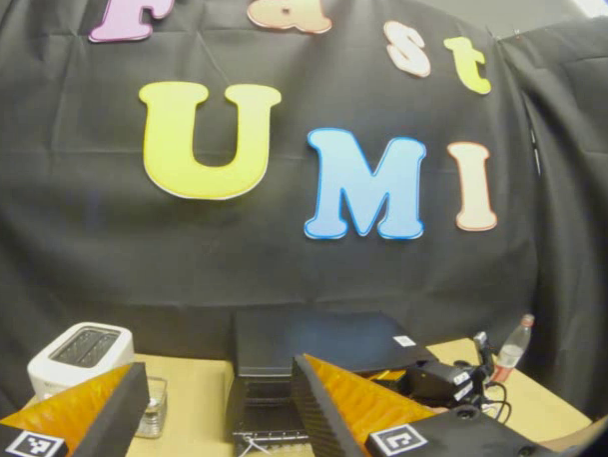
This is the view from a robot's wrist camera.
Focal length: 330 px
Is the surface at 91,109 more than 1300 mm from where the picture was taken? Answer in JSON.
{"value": false}
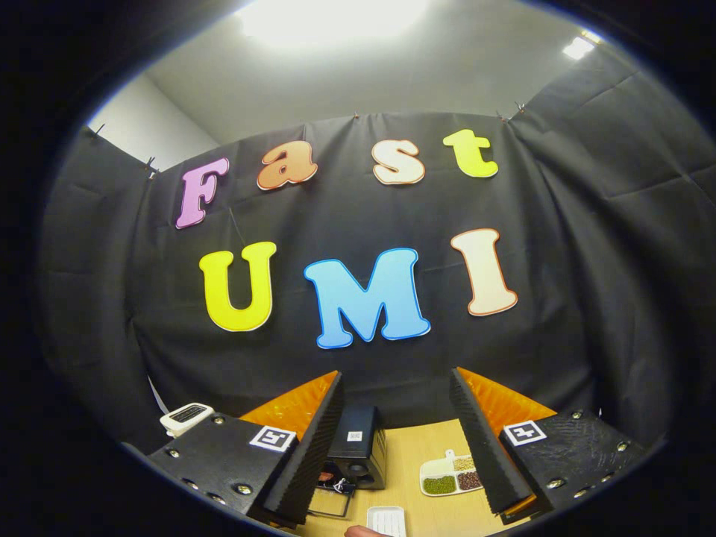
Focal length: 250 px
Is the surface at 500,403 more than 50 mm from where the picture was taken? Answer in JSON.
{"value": true}
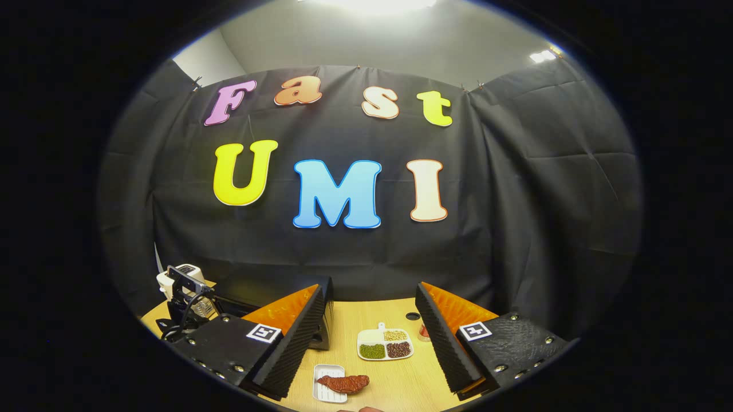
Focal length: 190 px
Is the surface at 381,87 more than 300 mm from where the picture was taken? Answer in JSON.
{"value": true}
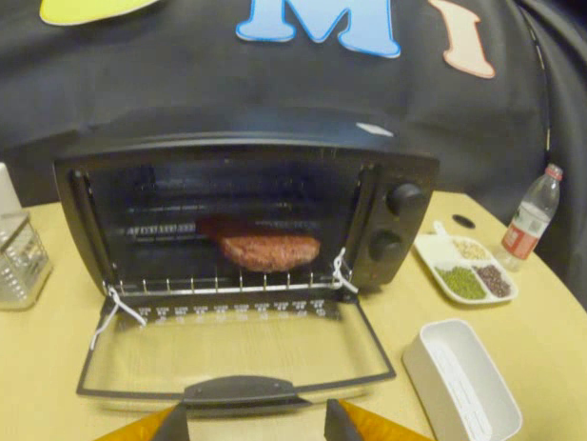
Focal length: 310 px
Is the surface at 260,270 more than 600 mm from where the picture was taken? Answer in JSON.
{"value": false}
